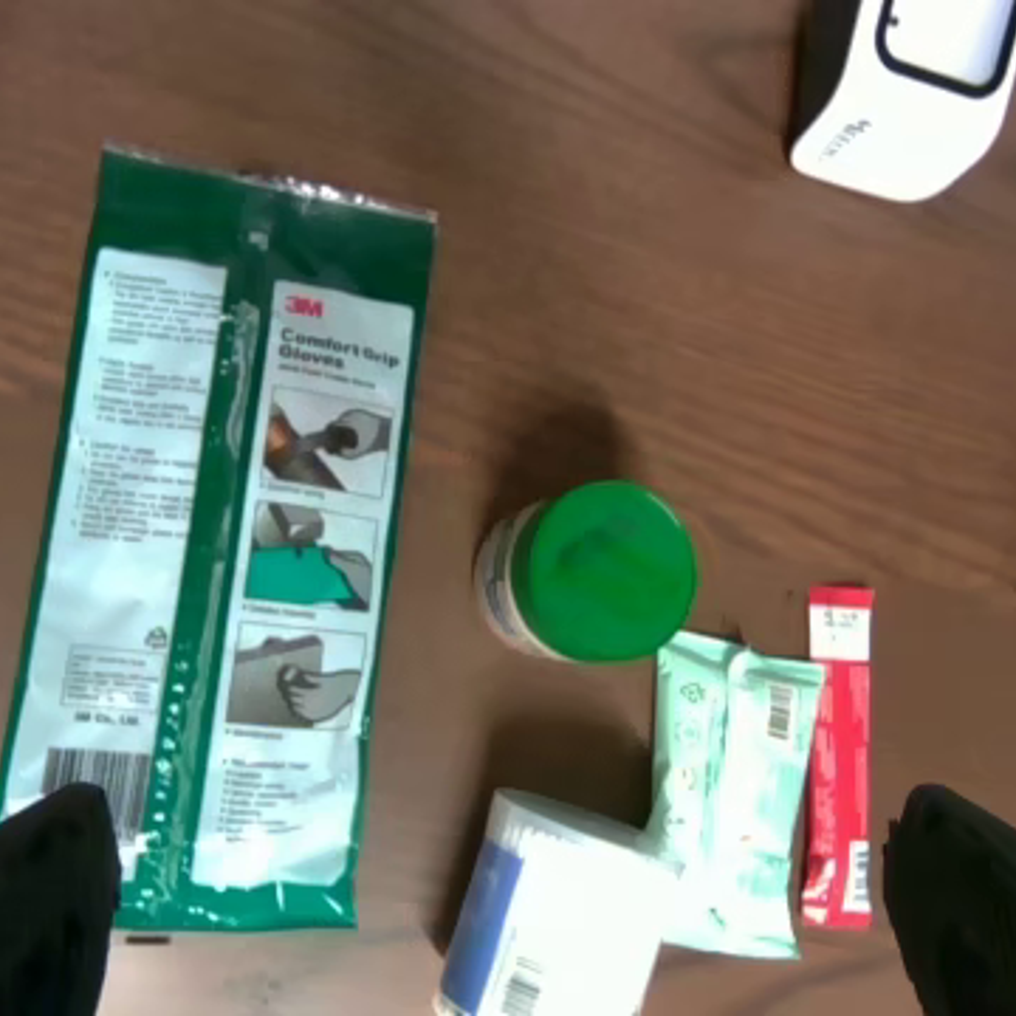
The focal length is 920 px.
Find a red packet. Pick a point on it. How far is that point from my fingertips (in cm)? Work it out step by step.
Where the fingertips would meet: at (491, 833), depth ≈ 9.5 cm
Red packet: at (836, 898), depth ≈ 41.9 cm
Ahead = object depth − fingertip depth = 41.9 − 9.5 = 32.4 cm
Right of the fingertips ≈ 15.6 cm
Down from the fingertips ≈ 14.6 cm
Total distance = √(ahead² + right² + down²) = √(32.4² + 15.6² + 14.6²) = 38.8 cm
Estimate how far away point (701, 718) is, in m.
0.401
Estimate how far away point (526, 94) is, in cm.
43.7
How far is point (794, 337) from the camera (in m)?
0.460
